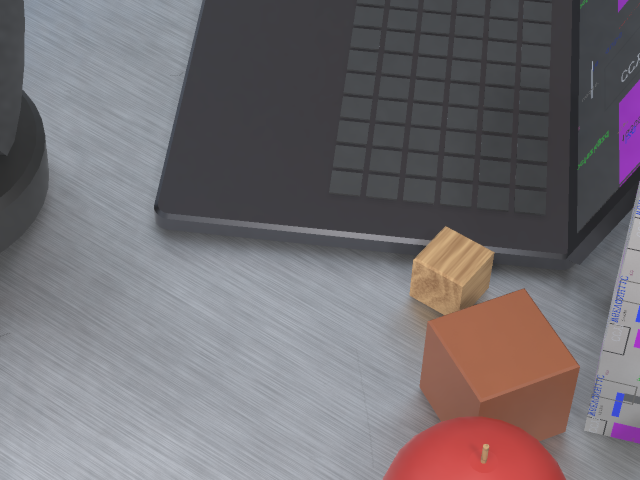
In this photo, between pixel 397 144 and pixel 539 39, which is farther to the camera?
pixel 539 39

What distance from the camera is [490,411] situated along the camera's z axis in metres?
0.794

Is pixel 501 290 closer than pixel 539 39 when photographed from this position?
Yes

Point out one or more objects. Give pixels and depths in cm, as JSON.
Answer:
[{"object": "block", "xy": [500, 366], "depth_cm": 79.8}]

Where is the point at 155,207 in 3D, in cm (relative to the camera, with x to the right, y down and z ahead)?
(-8.3, -1.6, 91.1)

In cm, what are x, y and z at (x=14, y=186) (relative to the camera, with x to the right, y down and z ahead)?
(-15.1, -2.6, 88.5)

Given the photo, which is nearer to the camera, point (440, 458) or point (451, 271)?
point (440, 458)

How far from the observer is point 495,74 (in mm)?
985

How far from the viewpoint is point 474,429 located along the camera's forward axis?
74.6cm

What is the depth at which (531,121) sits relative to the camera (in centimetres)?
96.1

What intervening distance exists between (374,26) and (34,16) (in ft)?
0.637

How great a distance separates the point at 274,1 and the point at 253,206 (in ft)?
0.531

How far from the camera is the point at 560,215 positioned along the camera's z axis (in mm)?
916

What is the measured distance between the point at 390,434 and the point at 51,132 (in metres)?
0.263

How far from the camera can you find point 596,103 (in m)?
0.937

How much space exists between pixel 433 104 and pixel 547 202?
91 mm

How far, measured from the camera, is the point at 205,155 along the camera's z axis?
0.936 meters

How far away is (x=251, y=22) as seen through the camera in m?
1.009
